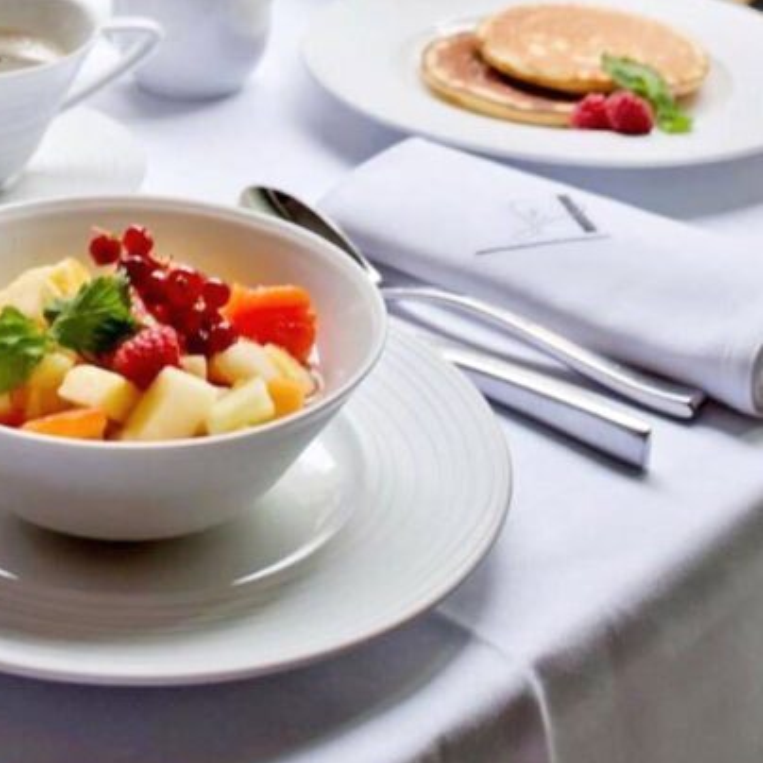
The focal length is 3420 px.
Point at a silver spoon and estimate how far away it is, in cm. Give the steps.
Location: (491, 314)
Edge pixels: (242, 197), (695, 412)
Size in pixels = √((695 - 242)² + (412 - 197)²) = 501 px
True size ≈ 16.3 cm
Distance from the camera = focal length × true size / size in pixels = 3420 × 16.3 / 501 = 111.3 cm
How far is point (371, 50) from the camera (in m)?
1.421
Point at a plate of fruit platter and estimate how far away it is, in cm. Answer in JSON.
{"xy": [125, 448], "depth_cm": 94.7}
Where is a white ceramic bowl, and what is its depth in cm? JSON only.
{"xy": [118, 469], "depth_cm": 95.4}
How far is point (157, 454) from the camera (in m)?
0.948
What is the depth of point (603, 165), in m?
1.289
